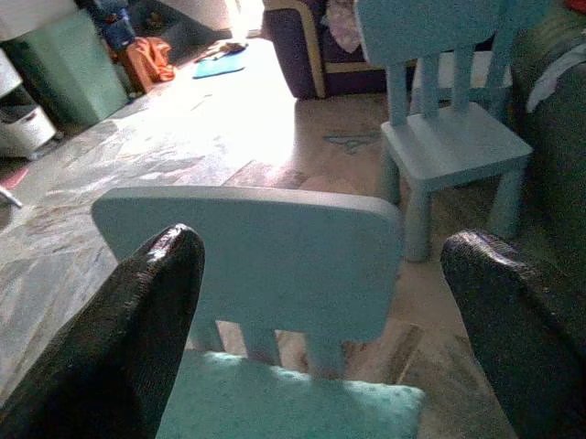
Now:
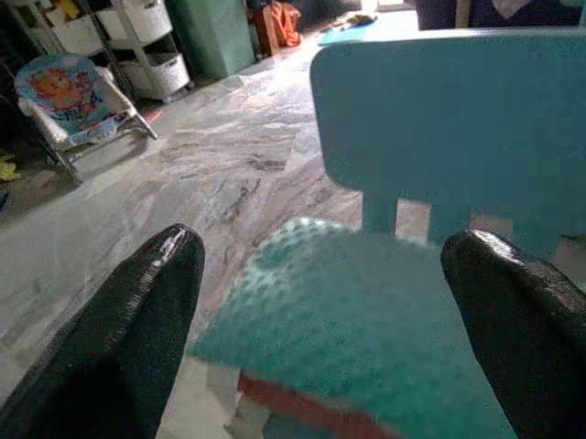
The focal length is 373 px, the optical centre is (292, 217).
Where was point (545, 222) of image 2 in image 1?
[325, 334]
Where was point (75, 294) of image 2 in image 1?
out of view
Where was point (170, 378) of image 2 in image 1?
on the gripper
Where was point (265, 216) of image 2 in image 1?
hidden
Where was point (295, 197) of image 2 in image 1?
hidden
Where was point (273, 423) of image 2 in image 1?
out of view
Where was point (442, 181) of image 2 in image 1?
[238, 306]
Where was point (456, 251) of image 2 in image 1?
on the gripper
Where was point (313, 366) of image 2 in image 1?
out of view
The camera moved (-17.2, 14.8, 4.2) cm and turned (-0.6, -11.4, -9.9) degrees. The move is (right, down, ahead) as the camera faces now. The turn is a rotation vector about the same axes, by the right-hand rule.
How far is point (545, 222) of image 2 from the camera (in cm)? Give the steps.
Match in image 1: (325, 334)
Lens distortion: small
With the camera's turn undone = (325, 334) rotated by (0.6, 11.4, 9.9) degrees = (380, 344)
Parallax in x = 380 - 545 = -165 px
Pixels from centre = 380 - 292 = 88 px
Depth = (focal length * move right - pixels from centre * move ahead) / parallax = (373 * (-17.2) - 88 * 4.2) / (-165) = (-6415.6 - 369.6) / (-165) = -6785.2 / (-165) = 41.1 cm
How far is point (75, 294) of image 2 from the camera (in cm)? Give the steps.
Match in image 1: out of view, so can't triangulate
Depth ≈ 118.9 cm
